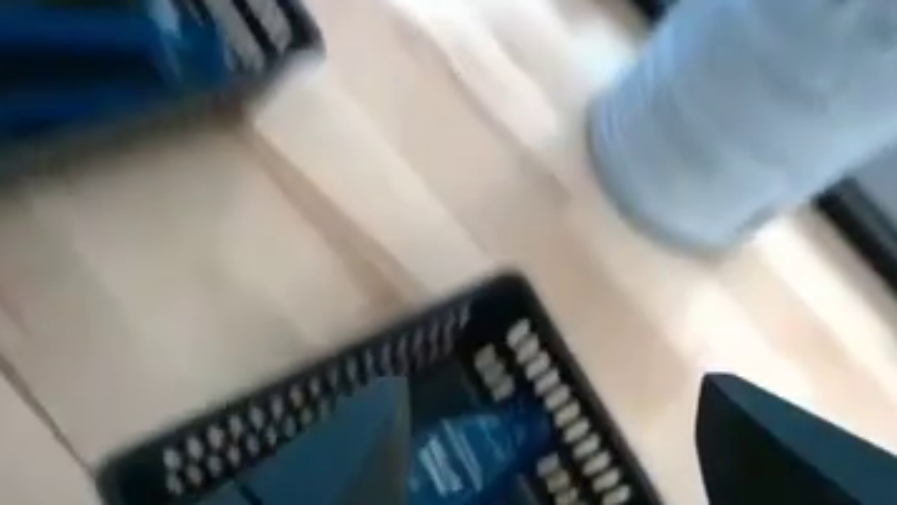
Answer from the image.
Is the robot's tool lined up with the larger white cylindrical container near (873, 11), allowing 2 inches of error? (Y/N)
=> N
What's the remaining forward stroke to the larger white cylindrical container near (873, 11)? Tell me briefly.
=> 7.4 inches ahead.
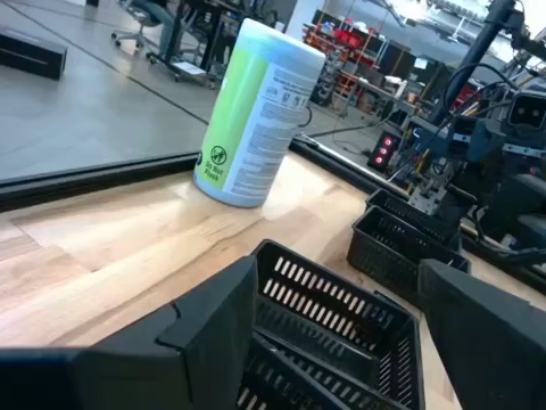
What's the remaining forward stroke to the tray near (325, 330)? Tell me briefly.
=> 7.3 inches ahead.
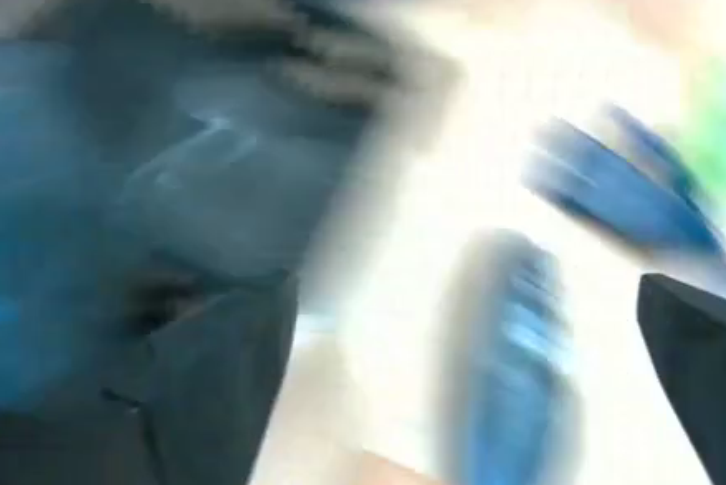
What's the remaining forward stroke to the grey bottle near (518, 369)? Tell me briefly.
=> 4.1 inches ahead.
